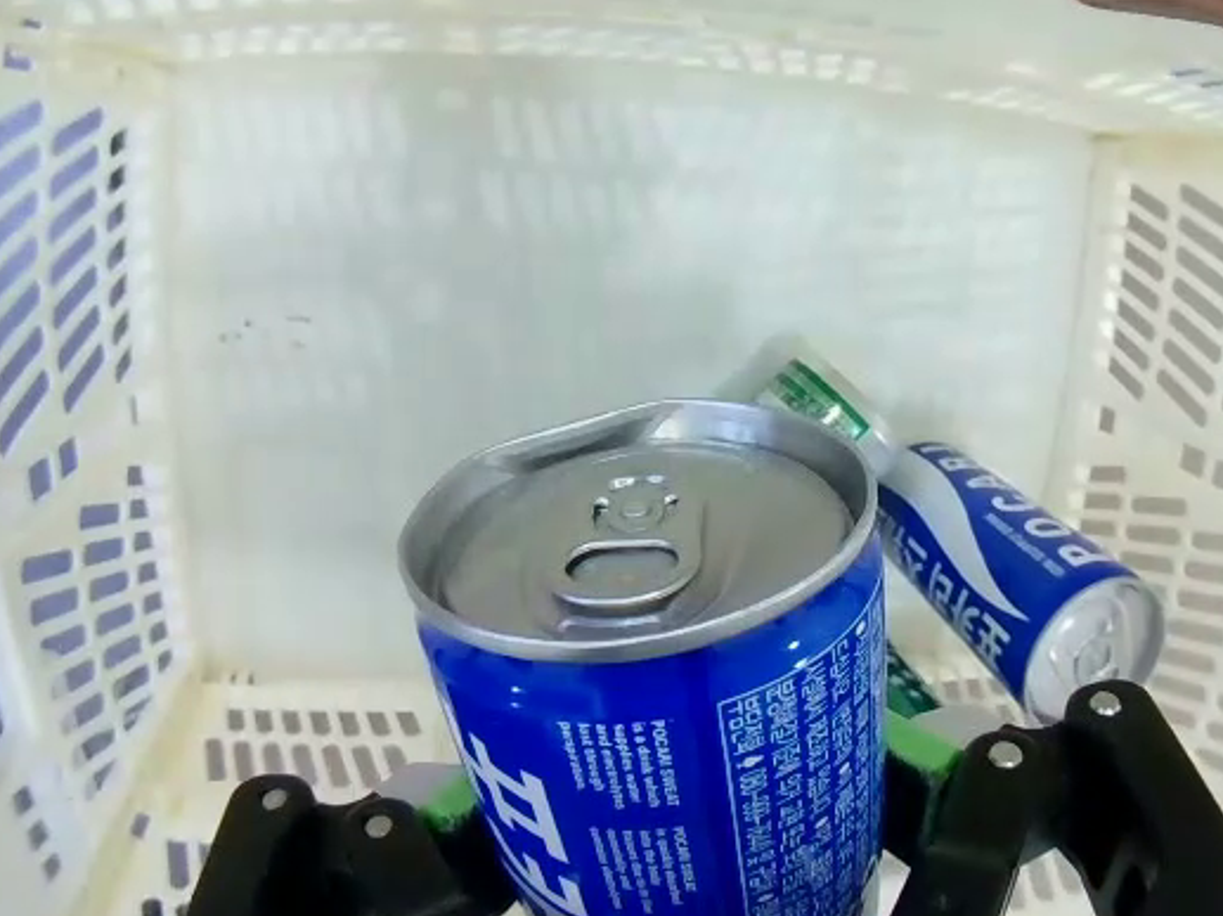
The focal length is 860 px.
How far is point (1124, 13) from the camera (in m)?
0.12
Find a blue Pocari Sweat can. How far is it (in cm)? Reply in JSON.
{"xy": [649, 581], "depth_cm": 8.6}
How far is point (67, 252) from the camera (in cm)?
19.9
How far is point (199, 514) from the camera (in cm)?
30.0
